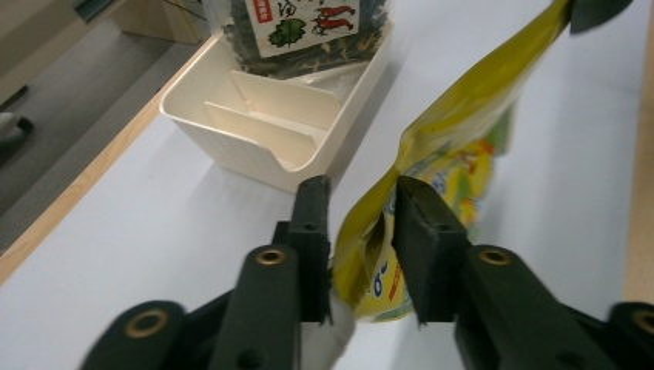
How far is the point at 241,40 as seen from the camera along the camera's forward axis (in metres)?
0.30

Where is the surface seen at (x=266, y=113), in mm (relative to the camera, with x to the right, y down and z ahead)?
(-68, -80, 379)

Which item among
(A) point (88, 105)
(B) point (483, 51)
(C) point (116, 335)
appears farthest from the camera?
(A) point (88, 105)

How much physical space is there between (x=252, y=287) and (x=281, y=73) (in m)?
0.32

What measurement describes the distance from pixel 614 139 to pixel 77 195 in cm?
56.8

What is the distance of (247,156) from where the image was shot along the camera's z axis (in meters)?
0.28

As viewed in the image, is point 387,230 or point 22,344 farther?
point 22,344

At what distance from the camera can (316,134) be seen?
1.159 feet

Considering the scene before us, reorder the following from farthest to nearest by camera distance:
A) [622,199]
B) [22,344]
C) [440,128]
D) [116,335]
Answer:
[22,344] > [622,199] > [440,128] > [116,335]

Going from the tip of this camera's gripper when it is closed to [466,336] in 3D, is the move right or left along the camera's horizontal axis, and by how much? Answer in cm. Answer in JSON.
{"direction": "right", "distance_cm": 1.8}

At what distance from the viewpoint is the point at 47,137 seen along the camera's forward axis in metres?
1.42

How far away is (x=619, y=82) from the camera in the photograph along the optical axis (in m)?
0.32

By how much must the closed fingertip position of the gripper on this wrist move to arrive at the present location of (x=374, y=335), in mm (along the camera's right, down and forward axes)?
(25, 105, 133)

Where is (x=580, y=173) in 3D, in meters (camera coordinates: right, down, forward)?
(0.217, -0.009, 0.282)

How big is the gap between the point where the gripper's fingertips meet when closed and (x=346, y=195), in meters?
0.20

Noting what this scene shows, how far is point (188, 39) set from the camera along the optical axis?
1.58m

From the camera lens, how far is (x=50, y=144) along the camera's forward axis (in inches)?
54.87

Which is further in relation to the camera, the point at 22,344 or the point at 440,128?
the point at 22,344

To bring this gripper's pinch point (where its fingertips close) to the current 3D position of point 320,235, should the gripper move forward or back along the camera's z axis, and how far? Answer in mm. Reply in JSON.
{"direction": "back", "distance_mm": 37}

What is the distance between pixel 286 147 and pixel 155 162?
0.17 meters

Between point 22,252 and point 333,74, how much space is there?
1.327 ft

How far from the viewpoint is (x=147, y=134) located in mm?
410

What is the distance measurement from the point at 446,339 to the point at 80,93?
187.3 centimetres

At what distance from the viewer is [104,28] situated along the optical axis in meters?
1.83

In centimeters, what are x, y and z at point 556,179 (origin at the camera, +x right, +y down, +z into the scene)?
(19.6, -0.4, 28.3)
